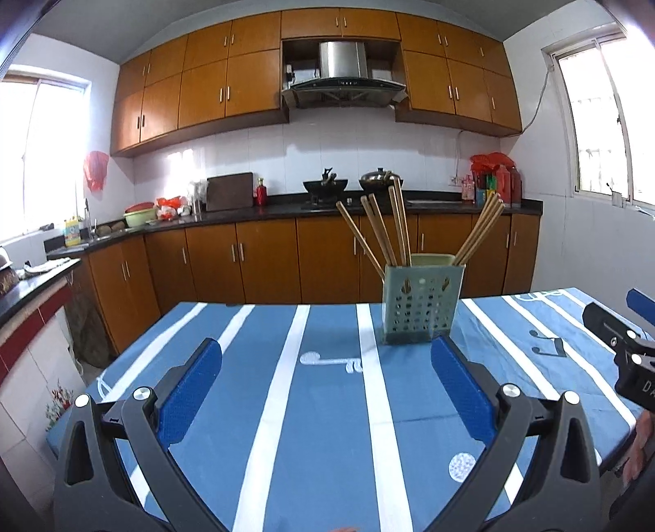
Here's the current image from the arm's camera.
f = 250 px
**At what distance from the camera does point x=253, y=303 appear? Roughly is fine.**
Maybe 1.61 m.

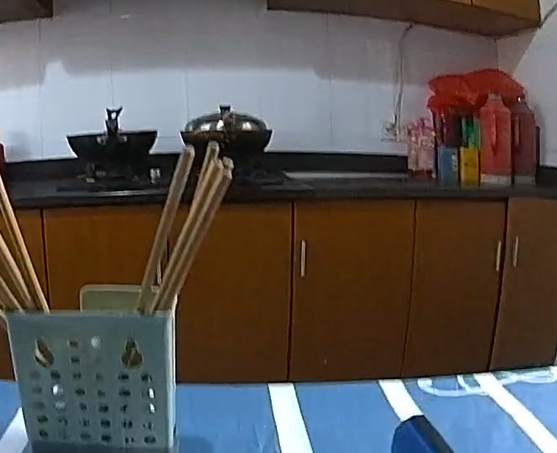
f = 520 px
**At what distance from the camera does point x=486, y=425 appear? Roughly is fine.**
Maybe 0.47 m.

